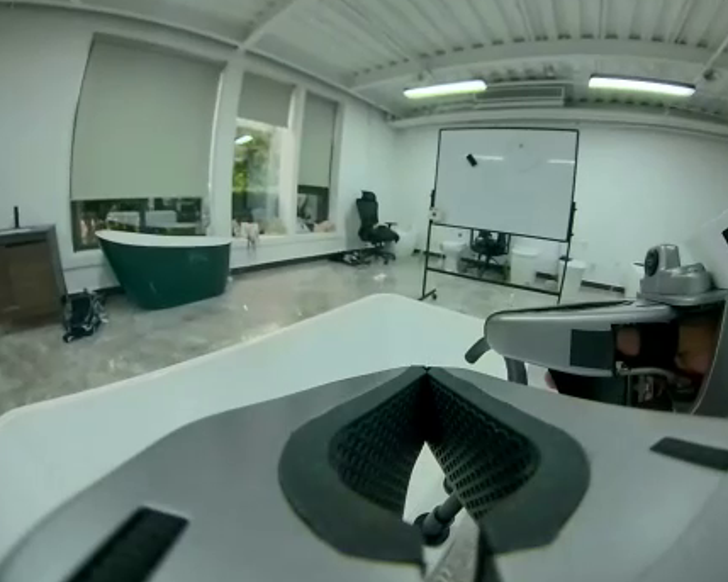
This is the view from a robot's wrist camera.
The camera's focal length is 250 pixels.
Which one's further back, point <236, 350> or point <223, 292>?
Answer:
point <223, 292>
Let me know the depth of point <511, 214>. Round it. Don't use digits.
Answer:
one hundred seventy-six centimetres
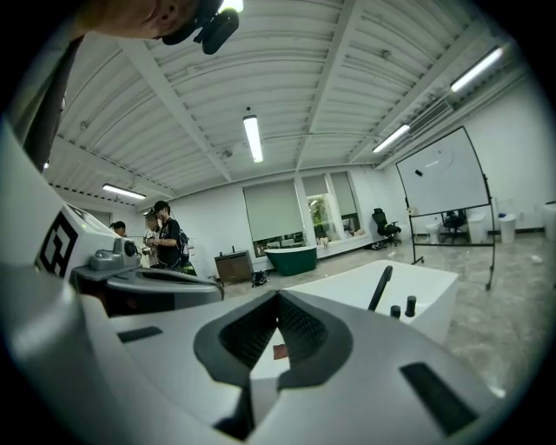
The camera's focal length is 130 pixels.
Which one's further back, point <294, 269> or the spout @ <379, 288>?
Answer:
point <294, 269>
Let me know the depth of point <386, 159>. Round it. Don't use digits.
Answer:
three hundred twenty-two centimetres
